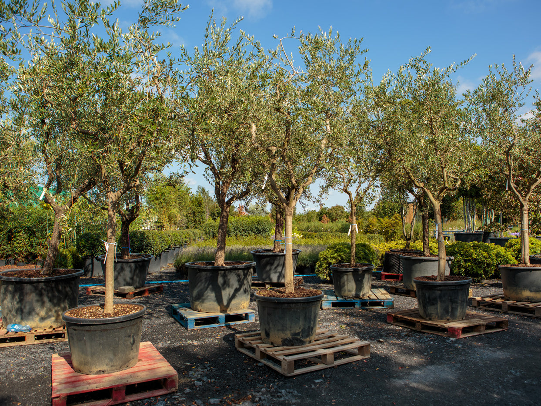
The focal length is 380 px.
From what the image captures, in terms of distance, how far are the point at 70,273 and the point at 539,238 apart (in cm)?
1869

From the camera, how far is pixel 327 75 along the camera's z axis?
649 centimetres

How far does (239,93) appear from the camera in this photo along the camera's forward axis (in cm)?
640

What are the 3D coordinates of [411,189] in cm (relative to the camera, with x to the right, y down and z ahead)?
(406, -40, 1089)

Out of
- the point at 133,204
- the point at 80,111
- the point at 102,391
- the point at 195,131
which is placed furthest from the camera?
the point at 133,204

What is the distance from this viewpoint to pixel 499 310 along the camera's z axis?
26.9 ft

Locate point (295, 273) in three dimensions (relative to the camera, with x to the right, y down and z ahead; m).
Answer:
(0.94, 2.58, 13.96)

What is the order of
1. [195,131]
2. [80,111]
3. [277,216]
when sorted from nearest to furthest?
[80,111] < [195,131] < [277,216]

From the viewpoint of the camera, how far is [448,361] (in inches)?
207

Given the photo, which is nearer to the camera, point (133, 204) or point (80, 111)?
point (80, 111)

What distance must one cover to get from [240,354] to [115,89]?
13.2 ft

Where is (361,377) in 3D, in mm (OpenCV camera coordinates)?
(1137, 2177, 4722)

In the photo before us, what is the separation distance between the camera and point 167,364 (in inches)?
182

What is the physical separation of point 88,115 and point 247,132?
2570 millimetres

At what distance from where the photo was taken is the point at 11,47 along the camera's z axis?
4.96 meters

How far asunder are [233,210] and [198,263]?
103 ft

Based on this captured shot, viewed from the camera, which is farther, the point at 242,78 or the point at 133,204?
the point at 133,204

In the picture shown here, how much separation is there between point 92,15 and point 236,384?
4861 millimetres

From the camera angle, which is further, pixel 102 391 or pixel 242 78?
pixel 242 78

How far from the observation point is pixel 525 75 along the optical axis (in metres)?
7.96

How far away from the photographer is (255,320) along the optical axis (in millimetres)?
7585

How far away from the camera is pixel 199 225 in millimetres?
30438

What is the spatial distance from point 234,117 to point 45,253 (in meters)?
10.3
